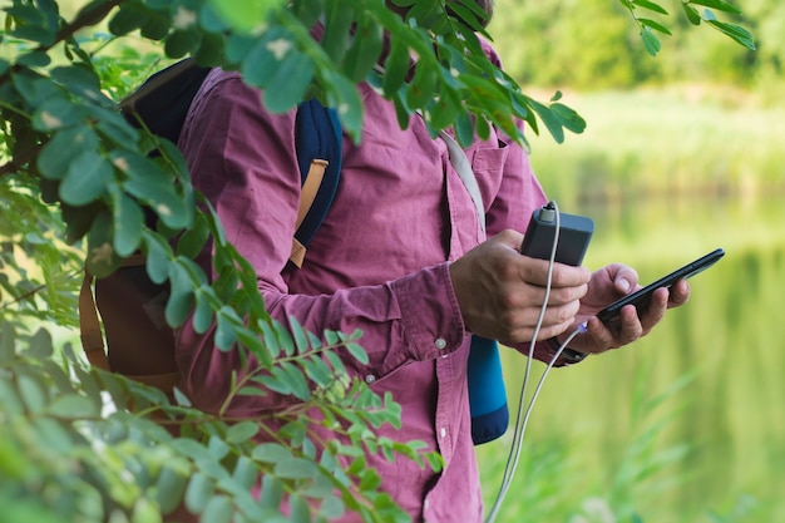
**Question:** What's the camera's distance to the tan backpack strap seen at (92,317)? Report lengths in feet.
**Answer:** 5.6 feet

**Question:** Is the distance from the camera to the backpack shoulder strap seen at (315,169) greater than the distance to the blue rolled item?
**Answer:** no

**Question:** distance camera the smartphone
Report lengths in feet.
**Answer:** 6.0 feet

**Question:** How far is the spot at pixel (463,4) from me, looking through this camera? Report lengths in feet.
**Answer:** 5.5 feet

**Question:** What distance is the spot at pixel (270,142) from the camera at? Report lengths in feet.
**Answer:** 5.5 feet

